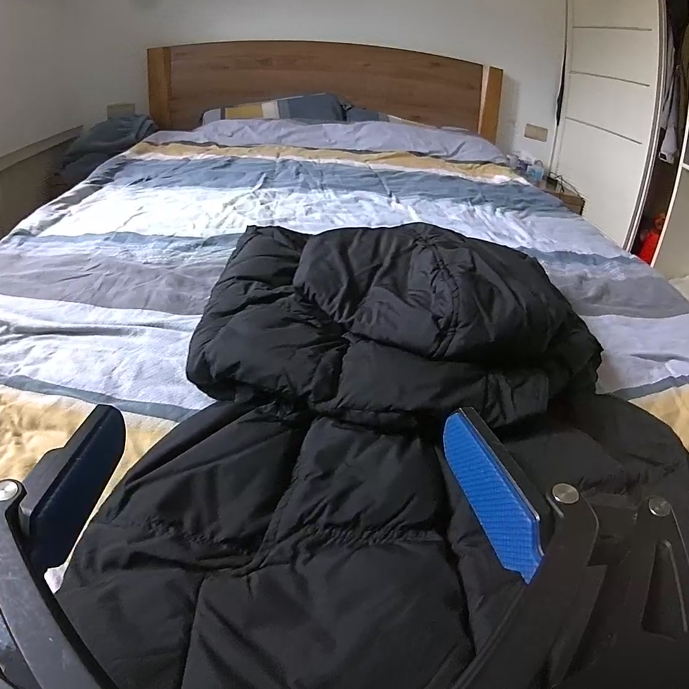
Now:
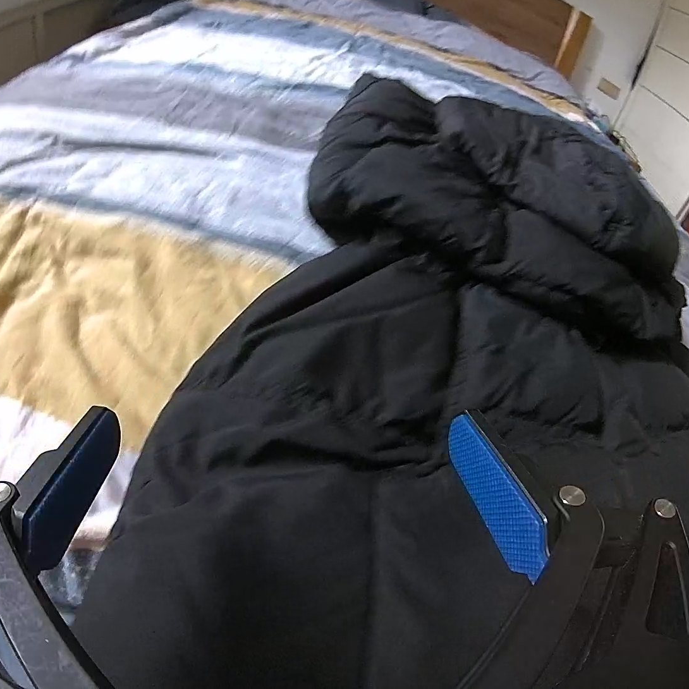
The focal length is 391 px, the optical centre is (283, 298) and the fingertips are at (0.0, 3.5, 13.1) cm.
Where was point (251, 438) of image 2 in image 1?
[123, 551]
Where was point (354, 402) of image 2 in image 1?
[197, 527]
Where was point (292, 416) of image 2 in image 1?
[149, 537]
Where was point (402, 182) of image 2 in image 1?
[246, 347]
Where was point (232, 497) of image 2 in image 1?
[108, 586]
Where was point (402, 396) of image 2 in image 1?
[233, 521]
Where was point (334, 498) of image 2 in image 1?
[169, 589]
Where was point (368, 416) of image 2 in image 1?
[207, 536]
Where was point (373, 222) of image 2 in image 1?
[232, 382]
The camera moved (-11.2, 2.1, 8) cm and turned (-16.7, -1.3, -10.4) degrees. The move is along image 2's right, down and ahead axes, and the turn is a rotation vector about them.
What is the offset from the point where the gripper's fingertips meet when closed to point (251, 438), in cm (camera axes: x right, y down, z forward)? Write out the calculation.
Same point in image 1: (123, 551)
Lens distortion: too large to triangulate
Depth ≈ 17.3 cm
Right of the camera ≈ -1.5 cm
Down from the camera ≈ 6.5 cm
From the fingertips = (right, down, depth) - fingertips = (-1.5, 6.5, 17.3) - (0.0, 3.5, 13.1) = (-1.5, 3.0, 4.2) cm
If I closed now, would that point be between the fingertips? no
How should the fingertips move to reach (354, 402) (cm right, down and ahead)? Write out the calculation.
Same point in image 1: (197, 527)
Lens distortion: too large to triangulate
Depth ≈ 18.9 cm
Right of the camera ≈ 3.6 cm
Down from the camera ≈ 5.2 cm
From the fingertips = (right, down, depth) - fingertips = (3.6, 5.2, 18.9) - (0.0, 3.5, 13.1) = (3.6, 1.7, 5.8) cm
If I closed now, would that point be between the fingertips? no
